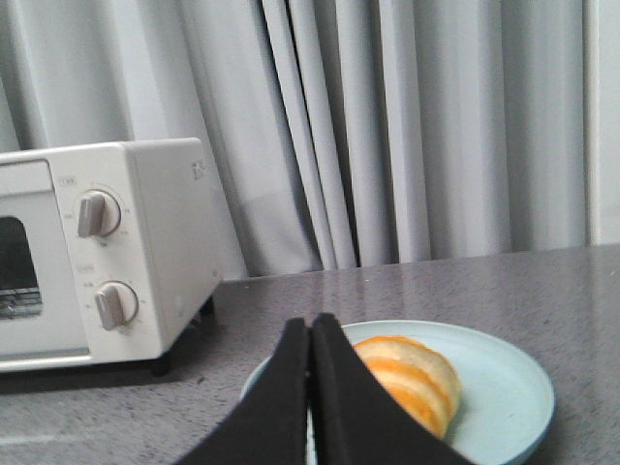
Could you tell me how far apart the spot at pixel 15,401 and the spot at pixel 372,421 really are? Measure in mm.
Best guess: 450 millimetres.

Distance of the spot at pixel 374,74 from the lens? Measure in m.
0.67 metres, roughly.

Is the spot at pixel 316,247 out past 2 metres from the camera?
nope

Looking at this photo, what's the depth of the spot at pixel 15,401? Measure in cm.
Its depth is about 41 centimetres.

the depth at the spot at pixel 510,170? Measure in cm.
About 69 centimetres from the camera.

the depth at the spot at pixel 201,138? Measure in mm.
Approximately 699 millimetres.

